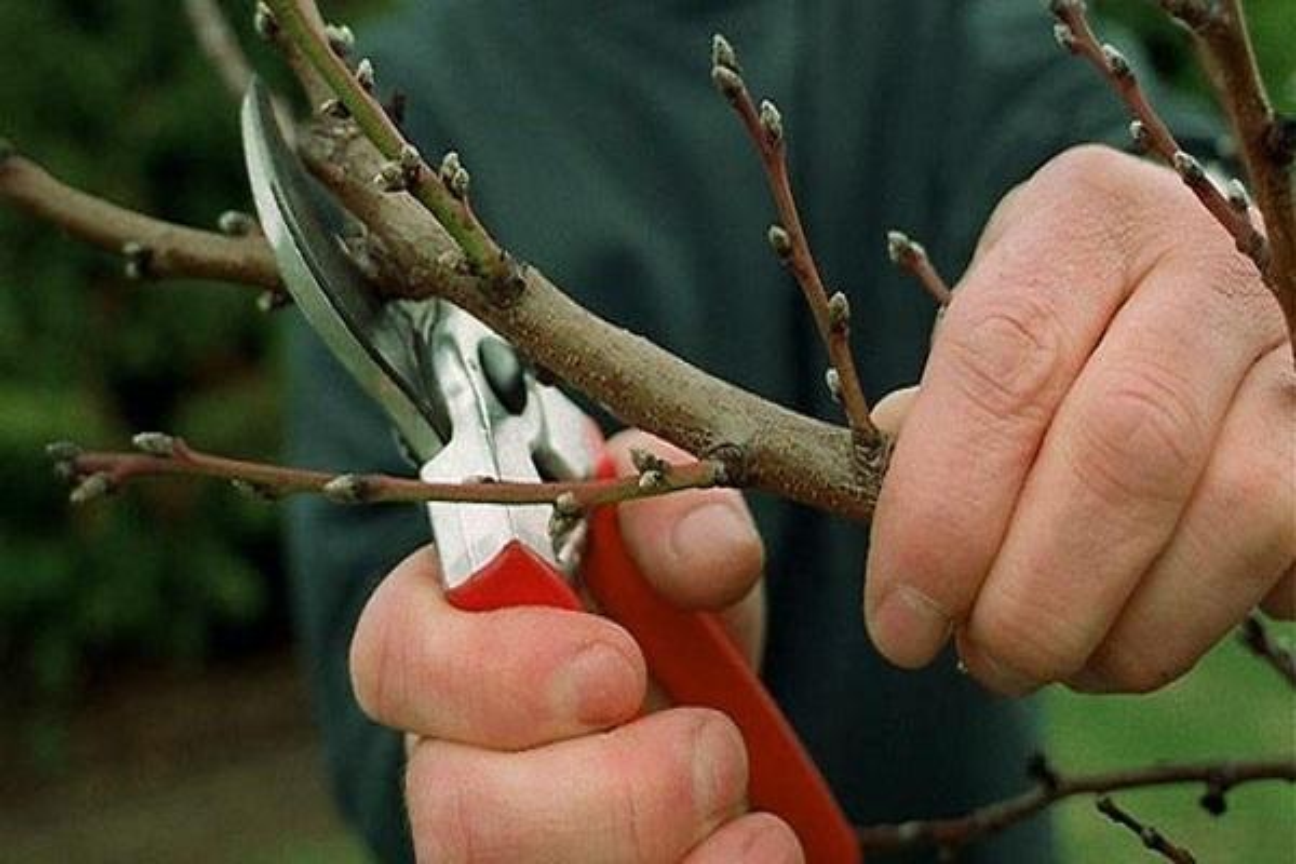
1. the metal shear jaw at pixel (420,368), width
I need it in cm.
About 2.0 cm across.
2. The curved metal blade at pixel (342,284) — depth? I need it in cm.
Looks like 53.4 cm.
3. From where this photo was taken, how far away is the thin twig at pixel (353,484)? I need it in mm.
Estimated at 487 mm.
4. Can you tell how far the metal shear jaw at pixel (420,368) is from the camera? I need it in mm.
Depth: 561 mm.
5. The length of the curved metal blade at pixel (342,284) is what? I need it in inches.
It measures roughly 2.4 in.
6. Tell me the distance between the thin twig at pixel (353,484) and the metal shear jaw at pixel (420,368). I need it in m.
It's about 0.076 m.
